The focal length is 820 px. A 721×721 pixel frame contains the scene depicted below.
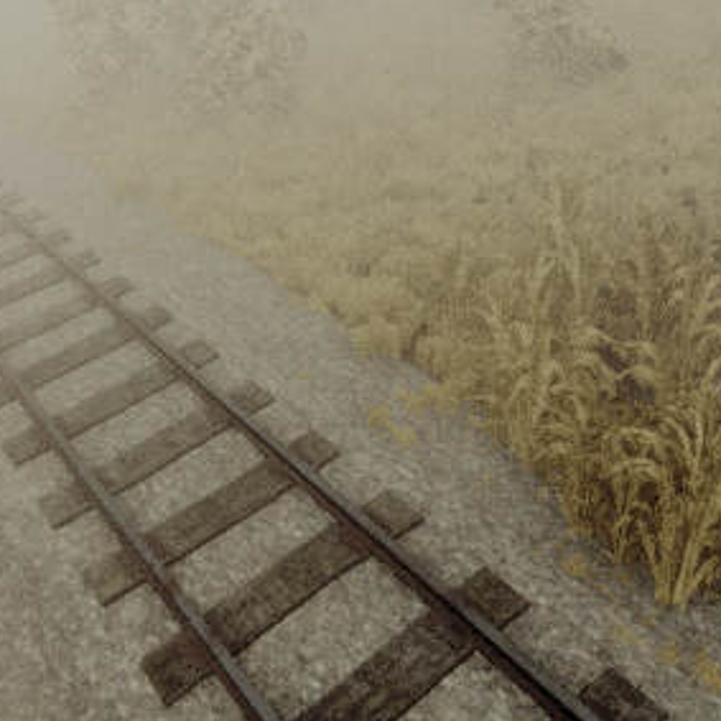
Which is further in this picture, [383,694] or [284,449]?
[284,449]

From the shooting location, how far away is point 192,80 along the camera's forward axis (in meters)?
15.2

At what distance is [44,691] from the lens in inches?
248

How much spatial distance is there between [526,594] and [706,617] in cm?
121

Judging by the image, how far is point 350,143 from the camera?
45.4 ft

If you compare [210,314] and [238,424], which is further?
[210,314]

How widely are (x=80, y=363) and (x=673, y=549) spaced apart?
611 centimetres

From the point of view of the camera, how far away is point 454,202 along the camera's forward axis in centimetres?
1234

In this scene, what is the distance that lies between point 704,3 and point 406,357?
13.3 metres

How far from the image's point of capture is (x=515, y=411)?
7.74 m

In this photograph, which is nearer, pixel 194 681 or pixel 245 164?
pixel 194 681

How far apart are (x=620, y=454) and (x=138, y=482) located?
4.12m

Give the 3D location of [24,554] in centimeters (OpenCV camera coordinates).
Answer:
(-301, 170, 714)

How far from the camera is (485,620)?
20.5 feet

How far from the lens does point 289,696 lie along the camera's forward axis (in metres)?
6.09

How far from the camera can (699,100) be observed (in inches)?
562

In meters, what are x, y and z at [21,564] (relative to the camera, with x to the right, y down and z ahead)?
(-3.01, 1.77, 7.10)

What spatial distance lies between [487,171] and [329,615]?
7826 millimetres

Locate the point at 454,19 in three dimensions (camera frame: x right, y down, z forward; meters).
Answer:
(2.18, -8.19, 19.18)

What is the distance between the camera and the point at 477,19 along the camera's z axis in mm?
19457

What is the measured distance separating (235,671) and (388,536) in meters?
1.58

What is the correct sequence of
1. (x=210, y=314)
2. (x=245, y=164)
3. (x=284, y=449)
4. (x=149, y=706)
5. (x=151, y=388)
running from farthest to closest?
(x=245, y=164), (x=210, y=314), (x=151, y=388), (x=284, y=449), (x=149, y=706)

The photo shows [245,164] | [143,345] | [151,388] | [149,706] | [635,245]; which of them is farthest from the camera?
[245,164]
